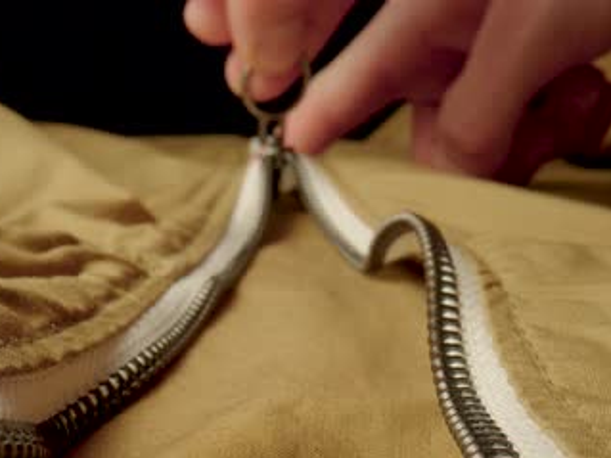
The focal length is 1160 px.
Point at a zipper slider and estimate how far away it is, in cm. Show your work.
Pixel: (271, 117)
Opposite edges: (251, 69), (276, 173)
Size in pixels = sqrt((276 - 251)^2 + (173 - 69)^2) = 107 px
Actual size: about 2.8 cm
Depth = focal length * actual size / size in pixels = 1160 * 2.8 / 107 = 30.4 cm
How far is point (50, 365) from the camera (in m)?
0.173
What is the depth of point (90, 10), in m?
0.401
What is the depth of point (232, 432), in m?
0.181
